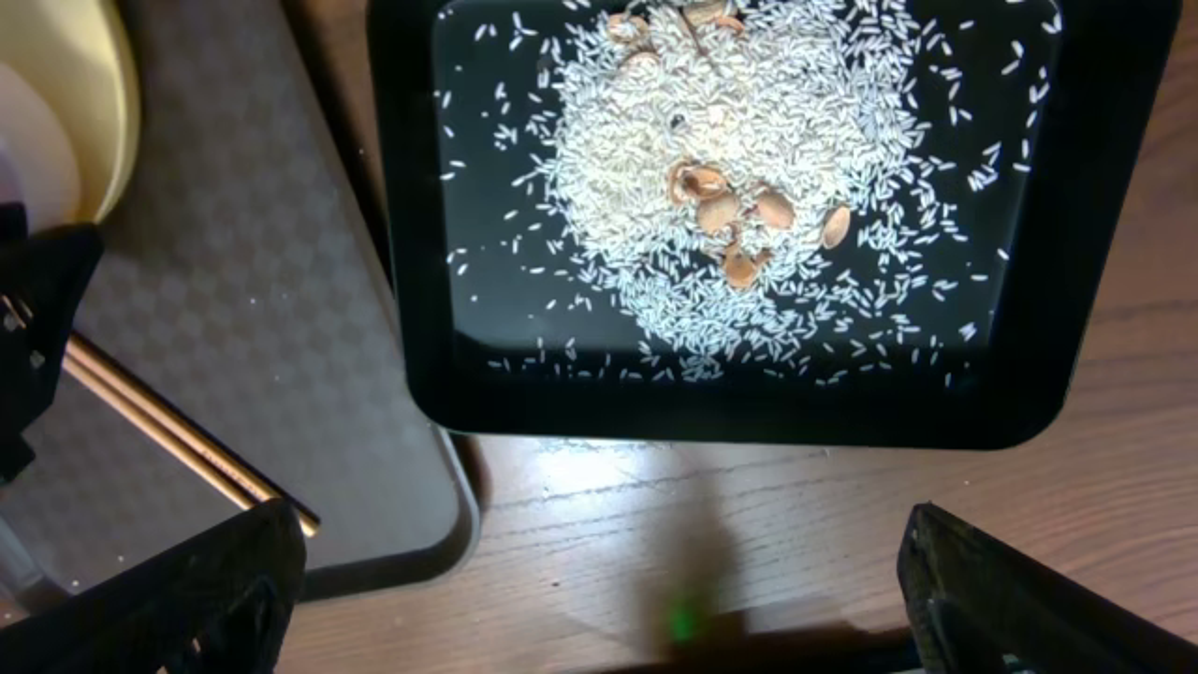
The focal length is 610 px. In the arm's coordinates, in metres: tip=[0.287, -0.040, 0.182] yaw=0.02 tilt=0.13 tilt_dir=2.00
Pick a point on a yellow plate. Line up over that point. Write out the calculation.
Yellow plate: at (64, 43)
Where the gripper would land: (618, 282)
Error right in the picture ≈ -0.234 m
Error up in the picture ≈ 0.101 m
Picture right, in the arm's axes = (cos(yaw), sin(yaw)) = (cos(0.02), sin(0.02)) = (1.000, 0.020)
Picture up, in the arm's axes = (-sin(yaw), cos(yaw)) = (-0.020, 1.000)
Move = error right * picture right + error up * picture up = -0.234 * (1.000, 0.020) + 0.101 * (-0.020, 1.000) = (-0.236, 0.096) m
Goal = tip + move = (0.287, -0.040) + (-0.236, 0.096) = (0.051, 0.056) m
Length of the move = sqrt((-0.236)^2 + 0.096^2) = 0.255 m
Lined up to begin with (within 0.02 m)? 0.255 >= 0.02, so no
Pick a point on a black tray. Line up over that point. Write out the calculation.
Black tray: at (1045, 216)
Where the gripper would land: (618, 282)
Error right in the picture ≈ 0.175 m
Error up in the picture ≈ 0.034 m
Picture right, in the arm's axes = (cos(yaw), sin(yaw)) = (cos(0.02), sin(0.02)) = (1.000, 0.020)
Picture up, in the arm's axes = (-sin(yaw), cos(yaw)) = (-0.020, 1.000)
Move = error right * picture right + error up * picture up = 0.175 * (1.000, 0.020) + 0.034 * (-0.020, 1.000) = (0.174, 0.038) m
Goal = tip + move = (0.287, -0.040) + (0.174, 0.038) = (0.461, -0.002) m
Length of the move = sqrt(0.174^2 + 0.038^2) = 0.178 m
Lined up to begin with (within 0.02 m)? 0.178 >= 0.02, so no
